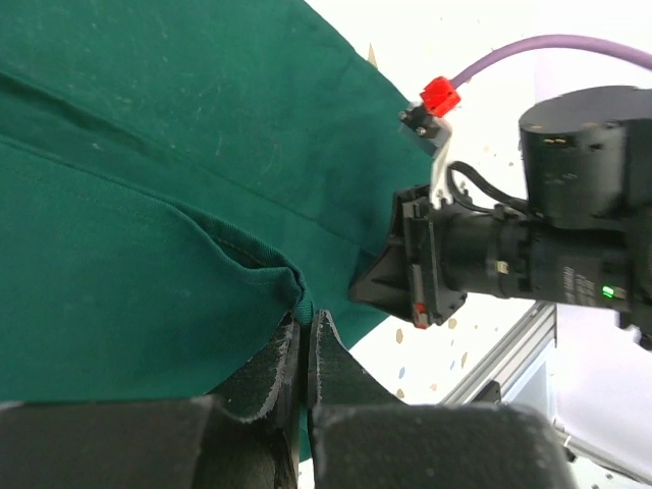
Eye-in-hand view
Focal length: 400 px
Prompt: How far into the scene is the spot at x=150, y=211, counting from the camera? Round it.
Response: Looks like 23 centimetres.

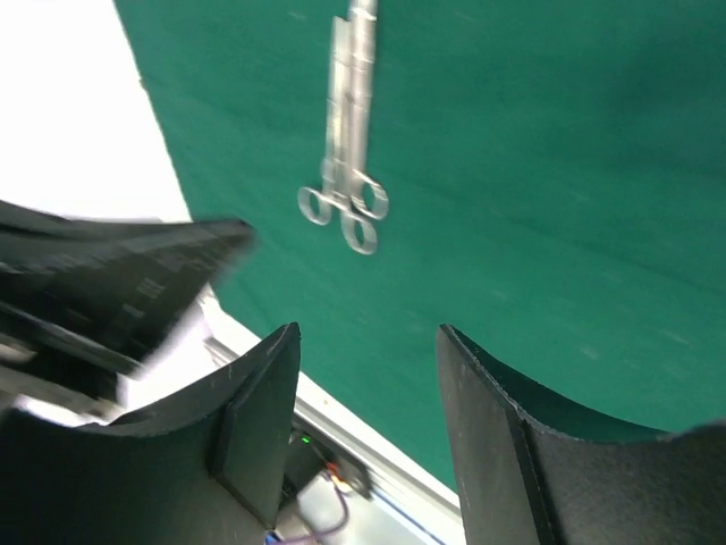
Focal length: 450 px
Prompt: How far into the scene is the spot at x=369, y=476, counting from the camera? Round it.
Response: Looks like 56 centimetres.

